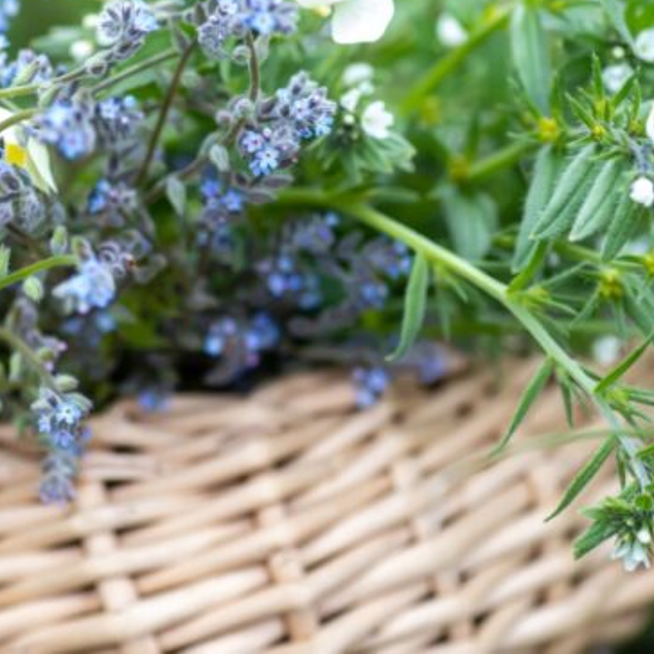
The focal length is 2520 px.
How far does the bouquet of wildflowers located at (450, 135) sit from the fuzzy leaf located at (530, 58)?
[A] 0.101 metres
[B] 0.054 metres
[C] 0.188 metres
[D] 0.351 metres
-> B
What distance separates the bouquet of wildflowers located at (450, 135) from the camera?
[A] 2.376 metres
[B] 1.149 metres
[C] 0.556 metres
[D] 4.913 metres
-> C
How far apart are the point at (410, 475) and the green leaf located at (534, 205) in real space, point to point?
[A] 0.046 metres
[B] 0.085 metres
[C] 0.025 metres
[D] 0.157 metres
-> B
